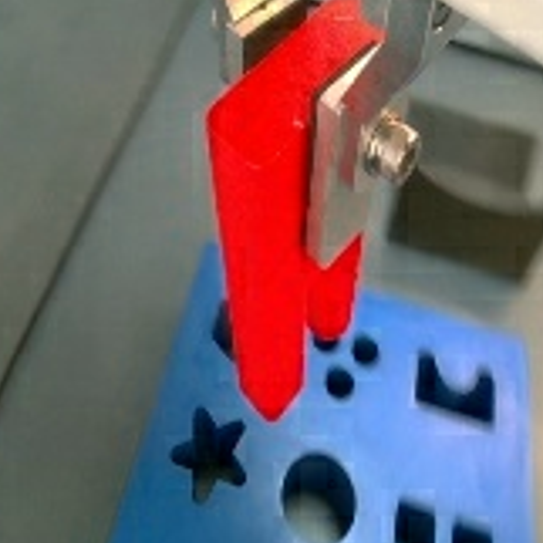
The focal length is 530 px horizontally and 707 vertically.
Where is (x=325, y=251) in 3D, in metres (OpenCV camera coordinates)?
(0.014, -0.004, 0.137)

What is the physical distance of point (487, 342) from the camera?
356 mm

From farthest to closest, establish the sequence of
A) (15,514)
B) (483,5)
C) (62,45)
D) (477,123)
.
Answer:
(477,123) > (62,45) > (15,514) > (483,5)

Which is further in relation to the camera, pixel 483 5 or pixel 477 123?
pixel 477 123

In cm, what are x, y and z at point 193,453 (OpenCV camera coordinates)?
(-4.8, 8.5, 32.6)

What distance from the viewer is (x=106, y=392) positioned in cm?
37.6

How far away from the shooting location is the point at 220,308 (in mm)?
360

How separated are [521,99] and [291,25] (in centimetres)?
49.6

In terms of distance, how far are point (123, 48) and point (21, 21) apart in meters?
0.113

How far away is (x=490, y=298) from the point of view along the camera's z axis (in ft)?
1.430

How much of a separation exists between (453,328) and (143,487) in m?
0.217

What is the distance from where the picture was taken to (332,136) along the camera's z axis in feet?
0.385

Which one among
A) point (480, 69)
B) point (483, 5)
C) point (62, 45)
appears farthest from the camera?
point (480, 69)

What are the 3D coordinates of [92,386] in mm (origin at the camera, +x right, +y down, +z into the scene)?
(-130, 63, 378)

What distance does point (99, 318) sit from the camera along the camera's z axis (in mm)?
405

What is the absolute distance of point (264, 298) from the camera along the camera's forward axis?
0.148m

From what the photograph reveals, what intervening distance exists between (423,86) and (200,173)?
0.809ft

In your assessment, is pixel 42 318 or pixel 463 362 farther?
pixel 42 318

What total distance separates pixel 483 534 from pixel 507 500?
22mm

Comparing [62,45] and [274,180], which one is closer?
[274,180]

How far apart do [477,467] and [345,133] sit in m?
0.252

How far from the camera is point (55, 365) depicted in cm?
38.4

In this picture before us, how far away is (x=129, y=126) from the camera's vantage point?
0.503 metres
